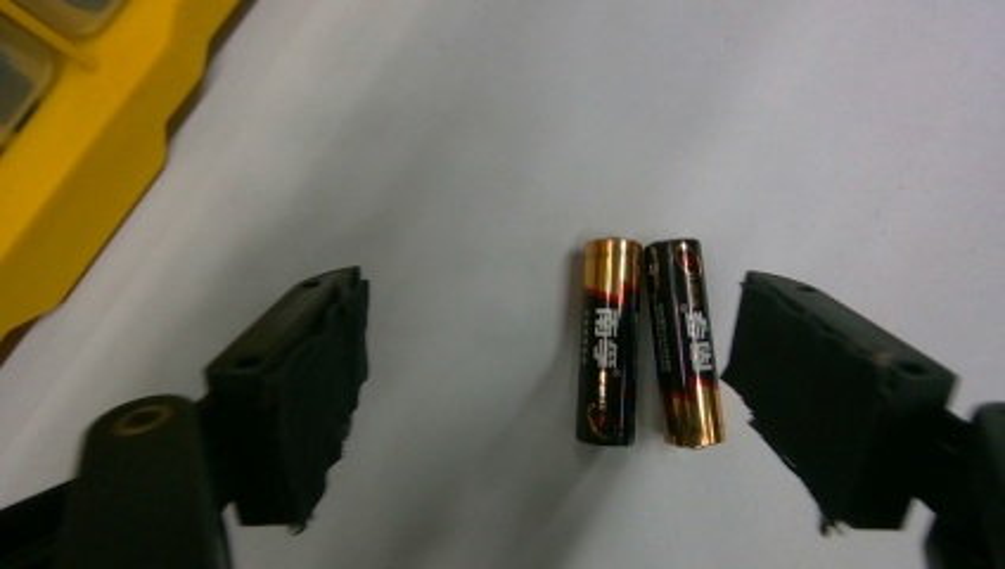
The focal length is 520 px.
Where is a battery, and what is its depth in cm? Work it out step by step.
Location: (612, 271)
Endpoints: (604, 445), (614, 239)
Size in the image = √((614 - 604)² + (445 - 239)²) = 206 px
True size ≈ 4.9 cm
Depth = focal length · true size / size in the image = 520 · 4.9 / 206 = 12.4 cm
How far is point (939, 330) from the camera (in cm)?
13.2
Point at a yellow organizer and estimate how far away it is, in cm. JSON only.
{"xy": [103, 58], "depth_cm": 12.0}
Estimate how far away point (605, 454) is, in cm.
13.1
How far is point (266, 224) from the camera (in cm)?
14.0
